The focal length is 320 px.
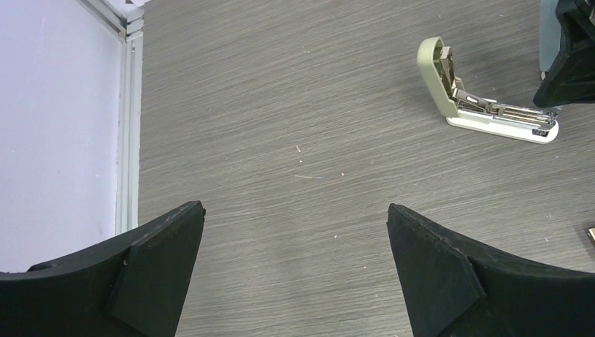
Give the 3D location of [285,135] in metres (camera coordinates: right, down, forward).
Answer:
(-0.016, -0.043, 0.413)

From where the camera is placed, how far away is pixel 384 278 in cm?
32.7

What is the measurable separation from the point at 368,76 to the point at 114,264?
381mm

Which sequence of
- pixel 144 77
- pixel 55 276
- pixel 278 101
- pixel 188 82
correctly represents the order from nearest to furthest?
pixel 55 276 → pixel 278 101 → pixel 188 82 → pixel 144 77

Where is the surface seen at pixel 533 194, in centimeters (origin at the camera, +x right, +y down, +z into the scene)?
(23.6, 2.6, 31.1)

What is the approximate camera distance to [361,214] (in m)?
0.354

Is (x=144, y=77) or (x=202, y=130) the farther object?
(x=144, y=77)

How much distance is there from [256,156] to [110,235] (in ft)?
0.914

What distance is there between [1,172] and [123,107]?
0.220 meters

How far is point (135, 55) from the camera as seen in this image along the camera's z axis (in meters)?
0.557

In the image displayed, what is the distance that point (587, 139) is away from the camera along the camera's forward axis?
0.312 metres

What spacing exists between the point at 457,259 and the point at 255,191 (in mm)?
331

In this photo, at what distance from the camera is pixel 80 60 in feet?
1.711

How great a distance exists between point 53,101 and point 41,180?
0.121 meters

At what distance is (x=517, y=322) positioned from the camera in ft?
0.201

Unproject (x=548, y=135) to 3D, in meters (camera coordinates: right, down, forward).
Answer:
(0.255, -0.033, 0.314)

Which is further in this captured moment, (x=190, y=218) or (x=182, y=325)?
(x=182, y=325)

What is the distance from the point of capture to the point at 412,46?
0.399 m

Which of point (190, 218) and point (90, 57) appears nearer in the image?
point (190, 218)

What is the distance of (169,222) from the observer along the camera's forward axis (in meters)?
0.113

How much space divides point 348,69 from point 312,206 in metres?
0.188

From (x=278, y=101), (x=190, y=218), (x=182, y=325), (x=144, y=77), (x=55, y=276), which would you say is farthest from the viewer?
(x=144, y=77)

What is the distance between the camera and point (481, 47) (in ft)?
1.221
